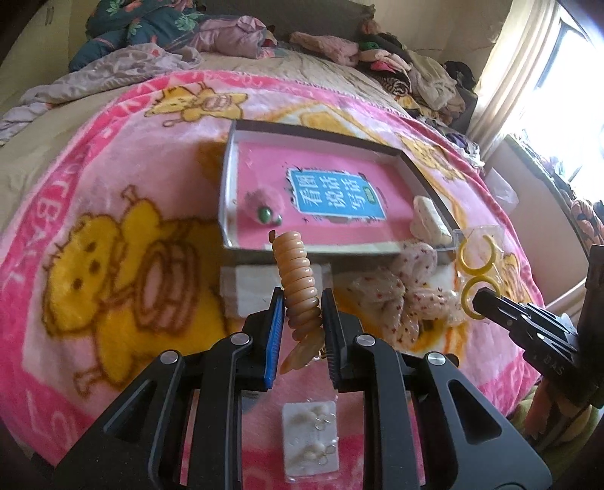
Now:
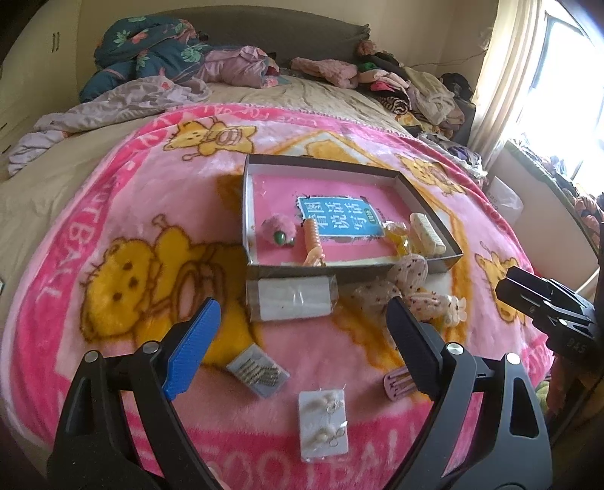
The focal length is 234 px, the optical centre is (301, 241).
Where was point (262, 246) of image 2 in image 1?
[244, 223]
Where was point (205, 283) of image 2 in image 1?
[175, 268]
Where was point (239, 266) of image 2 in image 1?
[214, 248]
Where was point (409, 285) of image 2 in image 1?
[414, 279]
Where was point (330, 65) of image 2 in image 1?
[330, 41]
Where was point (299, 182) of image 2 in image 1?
[290, 152]
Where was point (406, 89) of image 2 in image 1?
[407, 71]
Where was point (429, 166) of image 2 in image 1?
[430, 149]
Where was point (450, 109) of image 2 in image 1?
[452, 96]
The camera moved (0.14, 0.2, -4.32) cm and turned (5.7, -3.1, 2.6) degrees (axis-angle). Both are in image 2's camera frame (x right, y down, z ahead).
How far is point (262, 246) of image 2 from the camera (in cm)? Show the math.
Match in image 1: (244, 223)
Lens distortion: small
Corrected for the turn = (244, 223) rotated by (-5.7, 3.1, -2.6) degrees = (257, 249)
Parallax in x = 257 - 262 = -5 px, too small to triangulate
Depth ~ 27.2 cm
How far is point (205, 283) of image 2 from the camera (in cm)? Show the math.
Match in image 1: (175, 268)
Lens distortion: too large to triangulate
Depth ~ 22.4 cm
